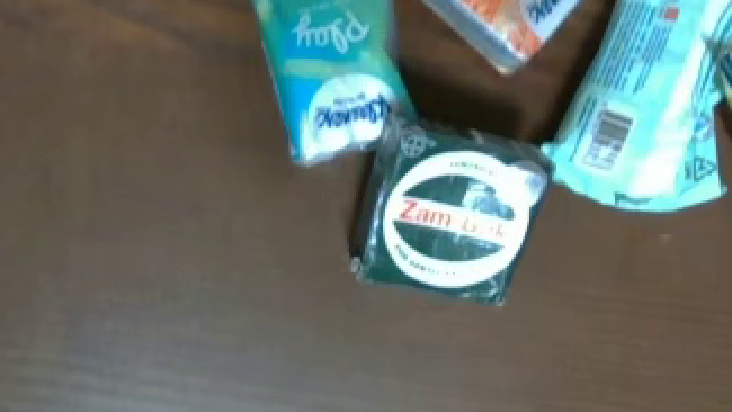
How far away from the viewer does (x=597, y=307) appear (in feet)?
1.055

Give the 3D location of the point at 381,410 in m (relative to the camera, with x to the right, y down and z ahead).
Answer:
(0.007, 0.087, 0.307)

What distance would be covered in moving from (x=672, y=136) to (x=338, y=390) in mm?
170

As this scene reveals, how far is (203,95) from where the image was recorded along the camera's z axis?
30.4cm

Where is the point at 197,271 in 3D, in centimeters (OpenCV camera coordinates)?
(-6.9, 2.7, 30.0)

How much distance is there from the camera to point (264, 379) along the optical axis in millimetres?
301

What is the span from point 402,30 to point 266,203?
3.69 inches

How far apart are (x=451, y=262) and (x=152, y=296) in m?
0.122

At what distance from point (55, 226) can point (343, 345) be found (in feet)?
0.416

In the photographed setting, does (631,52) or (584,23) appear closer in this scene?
(631,52)

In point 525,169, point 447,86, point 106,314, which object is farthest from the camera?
point 447,86

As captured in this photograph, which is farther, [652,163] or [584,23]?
[584,23]

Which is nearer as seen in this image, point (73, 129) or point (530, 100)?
point (73, 129)

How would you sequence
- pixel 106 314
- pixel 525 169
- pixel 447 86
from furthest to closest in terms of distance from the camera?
1. pixel 447 86
2. pixel 106 314
3. pixel 525 169

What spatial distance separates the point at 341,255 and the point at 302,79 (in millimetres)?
76

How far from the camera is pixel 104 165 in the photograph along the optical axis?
0.297m

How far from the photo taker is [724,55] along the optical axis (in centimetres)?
29.5

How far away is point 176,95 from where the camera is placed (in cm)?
30.2

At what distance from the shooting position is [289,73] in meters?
0.276

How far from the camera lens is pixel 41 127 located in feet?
0.967

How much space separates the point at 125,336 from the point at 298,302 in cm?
7.2

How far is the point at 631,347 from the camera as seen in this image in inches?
12.71

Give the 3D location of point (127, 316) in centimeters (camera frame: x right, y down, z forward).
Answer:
(-9.7, 4.5, 29.5)
